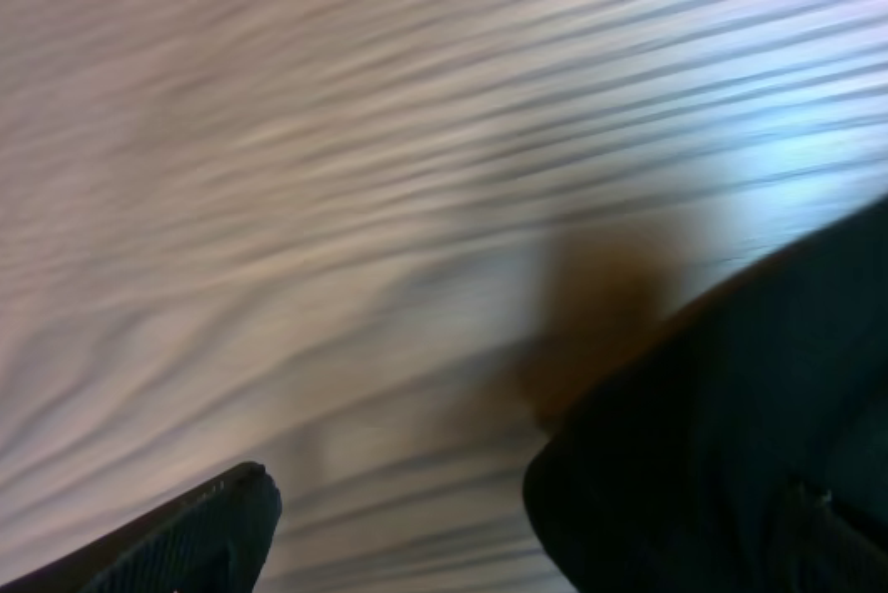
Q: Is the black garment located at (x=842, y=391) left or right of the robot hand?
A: right
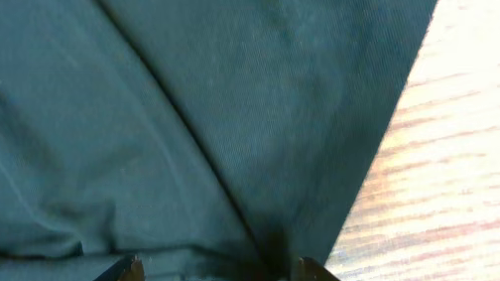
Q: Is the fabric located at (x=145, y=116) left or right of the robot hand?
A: left
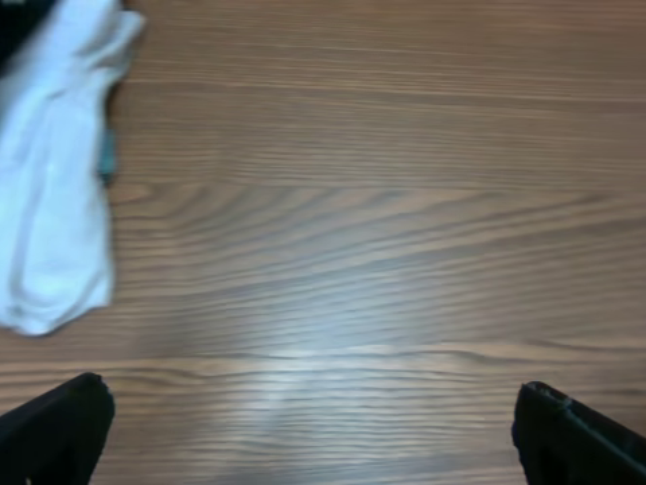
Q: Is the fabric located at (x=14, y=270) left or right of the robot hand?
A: left
